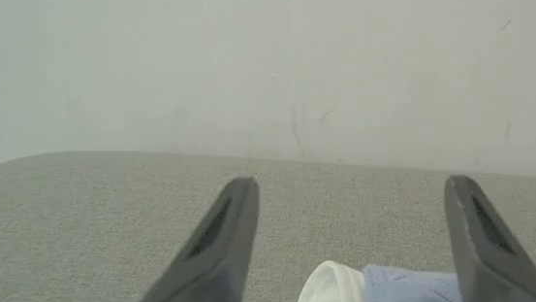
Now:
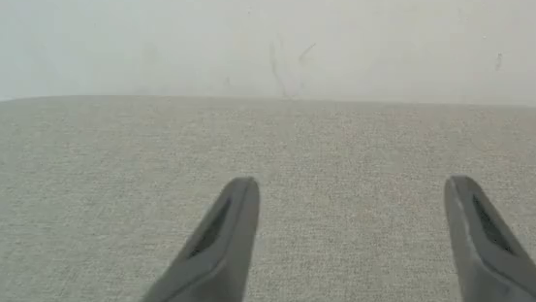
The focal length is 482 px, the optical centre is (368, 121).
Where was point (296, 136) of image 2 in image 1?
[314, 201]
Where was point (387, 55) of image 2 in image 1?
[401, 120]
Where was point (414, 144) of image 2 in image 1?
[425, 213]
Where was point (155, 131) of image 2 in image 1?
[184, 191]
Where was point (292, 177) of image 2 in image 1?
[310, 242]
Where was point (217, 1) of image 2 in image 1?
[245, 66]
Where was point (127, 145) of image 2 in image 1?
[158, 204]
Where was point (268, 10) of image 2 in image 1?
[292, 75]
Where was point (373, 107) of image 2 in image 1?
[387, 174]
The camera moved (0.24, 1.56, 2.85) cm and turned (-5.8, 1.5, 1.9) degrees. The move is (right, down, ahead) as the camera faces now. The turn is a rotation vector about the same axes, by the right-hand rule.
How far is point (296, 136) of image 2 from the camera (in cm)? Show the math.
Match in image 1: (314, 201)
Lens distortion: small
Corrected for the turn = (314, 201) rotated by (5.8, -1.5, -1.9) degrees = (304, 154)
Disparity in y = 154 - 136 = 18 px
Pixels from centre = 154 - 121 = 33 px
Depth = (focal length × move down - pixels from centre × move ahead) / disparity = (482 × 1.56 - 33 × 2.85) / 18 = (751.92 - 94.05) / 18 = 657.87 / 18 = 36.5 cm
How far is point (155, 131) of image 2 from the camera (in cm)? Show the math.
Match in image 1: (184, 191)
Lens distortion: small
Corrected for the turn = (184, 191) rotated by (5.8, -1.5, -1.9) degrees = (173, 148)
Disparity in x = 173 - 155 = 18 px
Pixels from centre = 173 - 368 = -195 px
Depth = (focal length × move right - pixels from centre × move ahead) / disparity = (482 × 0.24 - (-195) × 2.85) / 18 = (115.68 - (-555.75)) / 18 = 671.43 / 18 = 37.3 cm
